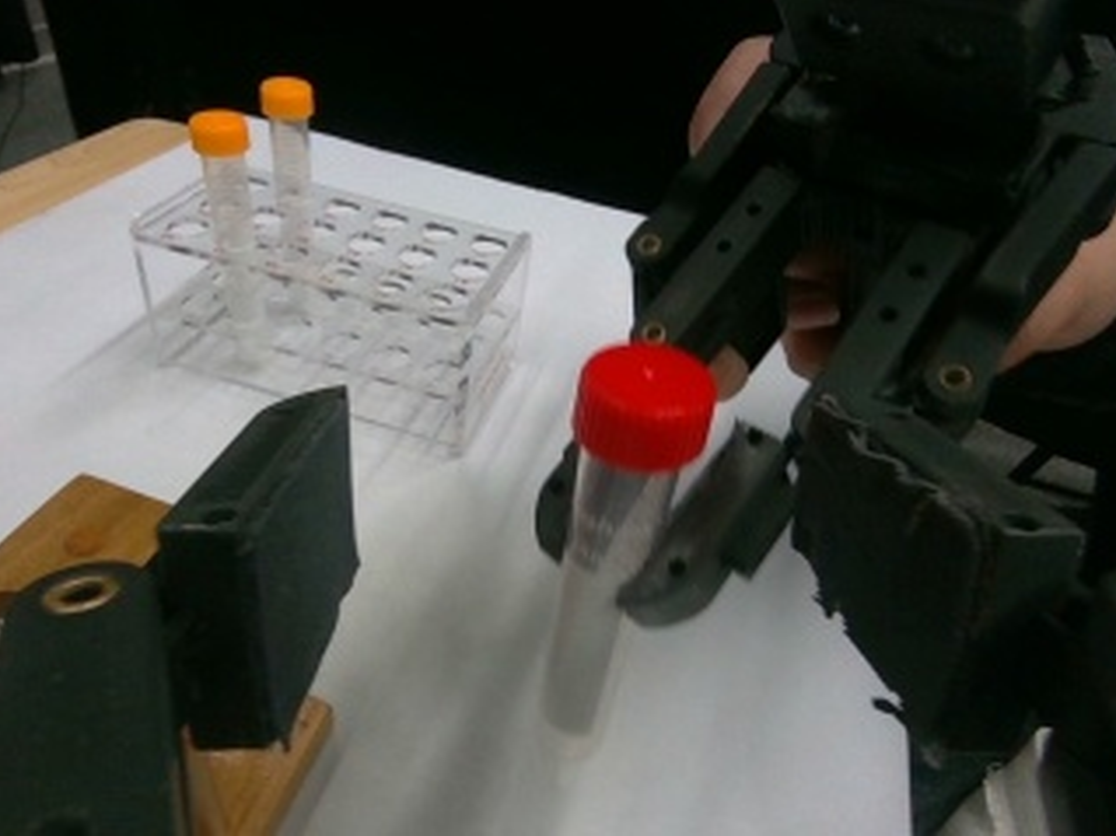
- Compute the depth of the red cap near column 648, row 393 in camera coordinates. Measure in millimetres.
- approx. 113 millimetres
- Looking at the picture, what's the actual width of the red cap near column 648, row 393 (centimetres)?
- approx. 2.0 centimetres
